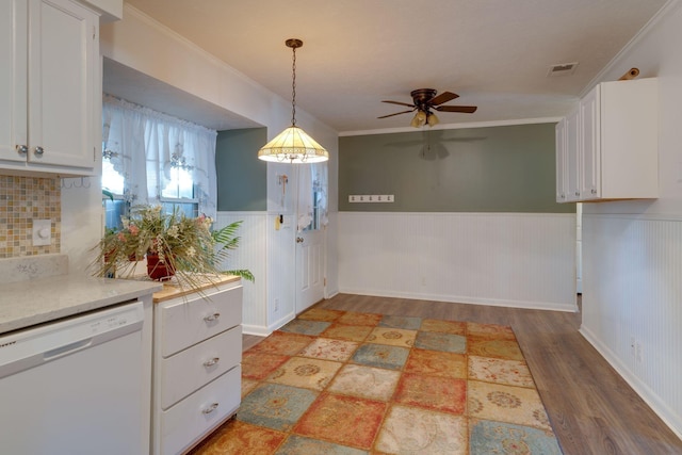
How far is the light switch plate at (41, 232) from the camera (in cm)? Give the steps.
Opposite edges: (42, 219), (42, 246)
True span ≈ 13.4 cm
Span in the image = 246 - 219 = 27 px
Focal length ≈ 360 px
Depth = focal length × true span / span in the image = 360 × 13.4 / 27 = 178.7 cm
